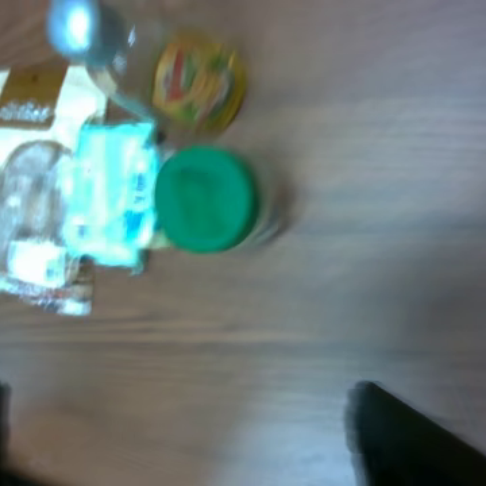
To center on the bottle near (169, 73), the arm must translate left.
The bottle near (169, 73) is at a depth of 24.6 centimeters.
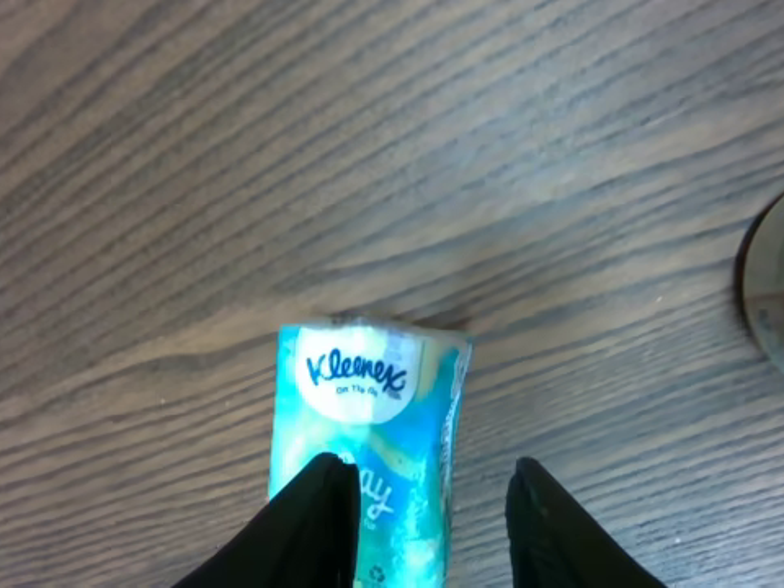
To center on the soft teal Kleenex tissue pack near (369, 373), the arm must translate left.
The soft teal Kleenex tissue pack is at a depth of 13.5 centimeters.
